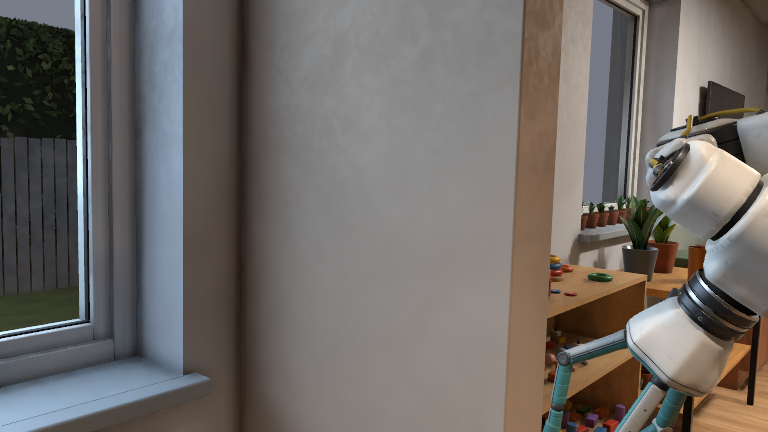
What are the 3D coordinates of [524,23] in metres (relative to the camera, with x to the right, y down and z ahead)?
(0.194, -0.266, 0.875)

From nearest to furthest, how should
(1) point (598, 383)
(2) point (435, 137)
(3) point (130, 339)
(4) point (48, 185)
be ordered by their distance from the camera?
(2) point (435, 137), (3) point (130, 339), (1) point (598, 383), (4) point (48, 185)

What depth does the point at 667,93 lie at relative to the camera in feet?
11.506

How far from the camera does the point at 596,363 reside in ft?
6.760

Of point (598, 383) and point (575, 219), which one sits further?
point (575, 219)

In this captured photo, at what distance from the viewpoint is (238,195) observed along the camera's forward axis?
129.5 centimetres

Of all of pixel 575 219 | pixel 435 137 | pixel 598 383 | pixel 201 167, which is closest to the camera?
pixel 435 137

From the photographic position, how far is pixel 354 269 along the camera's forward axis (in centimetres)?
110.3

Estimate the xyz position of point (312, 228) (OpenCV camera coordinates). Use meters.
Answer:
(-0.131, 0.023, 1.166)

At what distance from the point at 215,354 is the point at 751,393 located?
3130mm

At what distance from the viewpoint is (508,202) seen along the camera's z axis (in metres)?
0.903

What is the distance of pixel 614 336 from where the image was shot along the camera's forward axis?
59.1 centimetres

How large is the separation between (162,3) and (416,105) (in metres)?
0.566

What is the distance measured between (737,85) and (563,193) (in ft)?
9.711

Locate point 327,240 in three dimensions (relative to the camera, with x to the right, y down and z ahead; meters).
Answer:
(-0.102, 0.044, 1.142)

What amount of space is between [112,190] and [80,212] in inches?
3.40

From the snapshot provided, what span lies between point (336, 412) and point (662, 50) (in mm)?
3139

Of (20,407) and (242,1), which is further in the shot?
(242,1)

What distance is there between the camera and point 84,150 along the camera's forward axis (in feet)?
4.109

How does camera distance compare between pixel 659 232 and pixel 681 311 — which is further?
pixel 659 232

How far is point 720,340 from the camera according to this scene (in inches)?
20.39

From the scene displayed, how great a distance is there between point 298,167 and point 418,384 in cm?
45.0

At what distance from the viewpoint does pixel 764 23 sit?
5155mm
